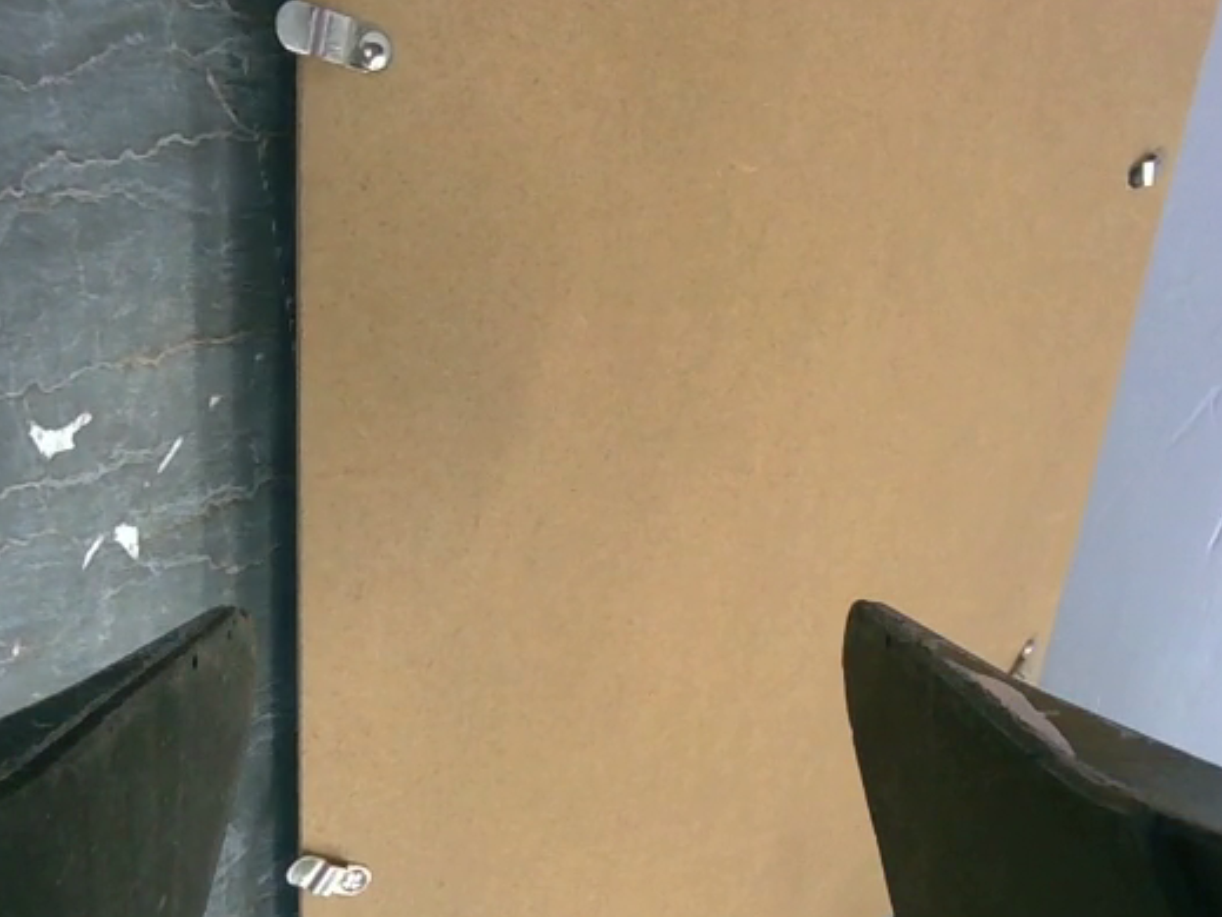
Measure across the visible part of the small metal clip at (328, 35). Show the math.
Physical size: about 2.1 cm
Edges: (275, 19), (392, 55)
Size in pixels = sqrt((392 - 275)^2 + (55 - 19)^2) = 122 px
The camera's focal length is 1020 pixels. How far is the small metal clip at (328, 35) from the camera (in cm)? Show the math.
Distance = focal length * physical size / size in pixels = 1020 * 2.1 / 122 = 17.6 cm
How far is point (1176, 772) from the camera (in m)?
0.086
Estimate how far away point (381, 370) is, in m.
0.202
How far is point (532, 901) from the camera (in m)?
0.281
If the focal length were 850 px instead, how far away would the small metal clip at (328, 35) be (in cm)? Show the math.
Distance = focal length * physical size / size in pixels = 850 * 2.1 / 122 = 14.6 cm
